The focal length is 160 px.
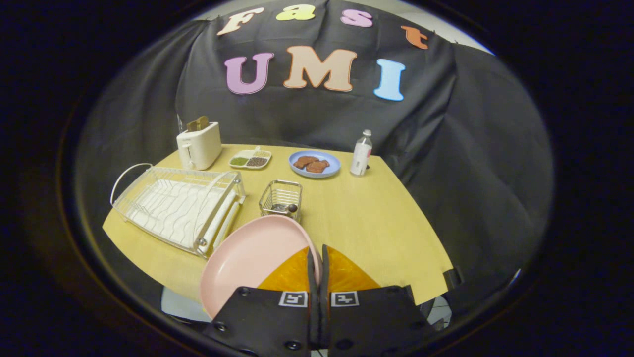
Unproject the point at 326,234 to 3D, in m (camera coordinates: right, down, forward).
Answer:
(0.015, 0.140, 0.388)

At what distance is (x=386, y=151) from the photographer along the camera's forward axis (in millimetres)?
845

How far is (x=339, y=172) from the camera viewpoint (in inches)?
24.39

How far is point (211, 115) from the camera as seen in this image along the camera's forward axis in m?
0.74

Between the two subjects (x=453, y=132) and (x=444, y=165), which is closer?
(x=453, y=132)

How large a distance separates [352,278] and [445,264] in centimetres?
44.0

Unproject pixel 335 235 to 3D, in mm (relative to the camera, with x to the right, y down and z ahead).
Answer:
(39, 143, 386)

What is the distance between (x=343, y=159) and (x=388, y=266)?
0.53m

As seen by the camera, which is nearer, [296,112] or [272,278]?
[272,278]

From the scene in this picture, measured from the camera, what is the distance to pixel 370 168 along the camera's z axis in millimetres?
677

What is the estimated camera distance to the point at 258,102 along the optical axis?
0.72m

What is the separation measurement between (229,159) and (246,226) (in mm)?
540

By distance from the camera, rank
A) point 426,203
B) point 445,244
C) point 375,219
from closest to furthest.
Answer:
point 375,219 < point 445,244 < point 426,203

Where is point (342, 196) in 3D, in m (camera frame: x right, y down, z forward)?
(0.071, 0.040, 0.512)

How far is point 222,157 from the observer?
64.4 centimetres

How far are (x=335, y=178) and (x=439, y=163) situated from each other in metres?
0.67

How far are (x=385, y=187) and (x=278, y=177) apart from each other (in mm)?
393

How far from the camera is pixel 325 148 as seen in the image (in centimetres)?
86.7

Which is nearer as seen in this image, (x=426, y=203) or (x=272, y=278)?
(x=272, y=278)

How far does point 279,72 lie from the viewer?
620mm

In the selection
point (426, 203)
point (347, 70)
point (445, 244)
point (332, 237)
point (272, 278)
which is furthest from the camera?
point (426, 203)

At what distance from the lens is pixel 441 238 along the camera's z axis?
728 mm

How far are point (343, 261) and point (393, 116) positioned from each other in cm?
85.5
